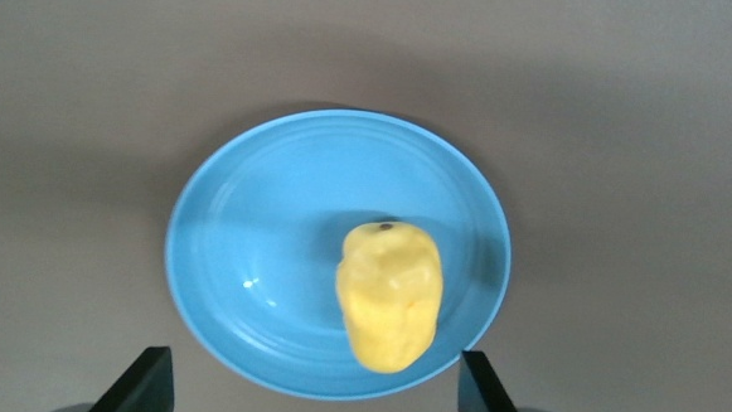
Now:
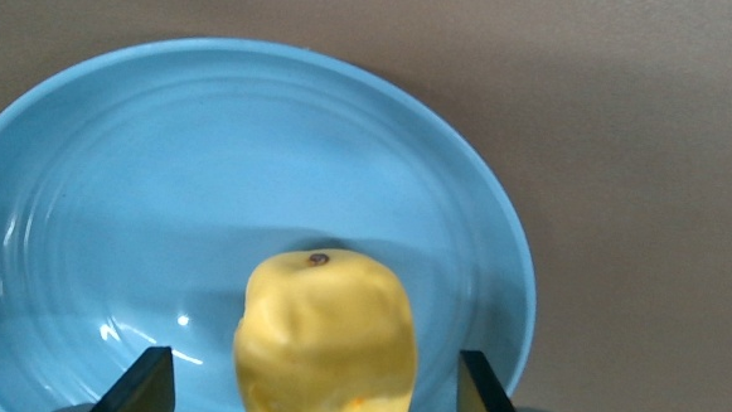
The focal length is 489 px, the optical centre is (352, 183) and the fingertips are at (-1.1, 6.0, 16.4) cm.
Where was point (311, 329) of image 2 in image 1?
[387, 263]
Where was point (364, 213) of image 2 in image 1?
[408, 200]
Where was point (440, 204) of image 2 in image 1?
[453, 194]
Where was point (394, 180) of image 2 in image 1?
[425, 180]
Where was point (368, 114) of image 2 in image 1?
[410, 143]
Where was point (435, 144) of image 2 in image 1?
[449, 160]
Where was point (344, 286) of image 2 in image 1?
[403, 240]
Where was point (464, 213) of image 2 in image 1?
[467, 199]
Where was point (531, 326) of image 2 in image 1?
[508, 264]
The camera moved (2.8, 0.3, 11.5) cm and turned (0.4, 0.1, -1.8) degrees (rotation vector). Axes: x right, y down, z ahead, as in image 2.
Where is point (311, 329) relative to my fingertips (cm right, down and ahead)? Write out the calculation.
In image 1: (387, 263)
Lens distortion: small
Corrected for the turn = (387, 263) rotated by (-0.4, -0.1, 1.8) degrees = (384, 268)
Disparity in x = 384 − 311 = 73 px
Pixels from centre = 384 − 352 = 32 px
Depth = (focal length × move right − pixels from centre × move ahead) / disparity = (489 × 2.8 − 32 × 11.5) / 73 = (1369.2 − 368) / 73 = 1001.2 / 73 = 13.7 cm
Right of the camera = (x − centre x) × depth / focal length = (311 − 352) × 13.7 / 489 = -1.1 cm
Down from the camera = (y − centre y) × depth / focal length = (329 − 183) × 13.7 / 489 = 4.1 cm
From the fingertips = (right, down, depth) − fingertips = (-1.1, 4.1, 13.7) − (-1.1, 6.0, 16.4) = (0.0, -1.9, -2.7) cm
Would the fingertips close on that exact spot? no
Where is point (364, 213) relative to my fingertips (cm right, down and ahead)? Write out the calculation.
In image 1: (408, 200)
Lens distortion: small
Corrected for the turn = (408, 200) rotated by (-0.4, -0.1, 1.8) degrees = (407, 205)
Disparity in x = 407 − 364 = 43 px
Pixels from centre = 407 − 352 = 55 px
Depth = (focal length × move right − pixels from centre × move ahead) / disparity = (489 × 2.8 − 55 × 11.5) / 43 = (1369.2 − 632.5) / 43 = 736.7 / 43 = 17.1 cm
Right of the camera = (x − centre x) × depth / focal length = (364 − 352) × 17.1 / 489 = 0.4 cm
Down from the camera = (y − centre y) × depth / focal length = (213 − 183) × 17.1 / 489 = 1.0 cm
From the fingertips = (right, down, depth) − fingertips = (0.4, 1.0, 17.1) − (-1.1, 6.0, 16.4) = (1.5, -5.0, 0.7) cm
Would the fingertips close on that exact spot? no
